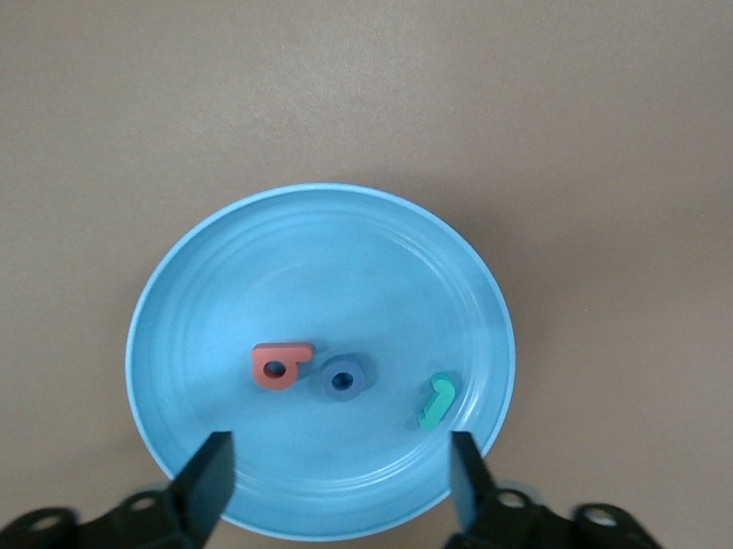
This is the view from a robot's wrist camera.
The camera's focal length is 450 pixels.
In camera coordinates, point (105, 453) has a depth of 24.9 centimetres.
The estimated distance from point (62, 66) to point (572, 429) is 33.7 centimetres.
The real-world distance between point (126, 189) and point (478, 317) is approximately 19.1 centimetres.
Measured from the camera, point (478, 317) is 23.5 centimetres away.
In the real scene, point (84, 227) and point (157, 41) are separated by 9.7 centimetres, point to point.
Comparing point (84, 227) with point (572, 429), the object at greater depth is point (572, 429).
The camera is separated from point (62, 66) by 20.5 centimetres.
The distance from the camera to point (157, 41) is 20.6 centimetres.
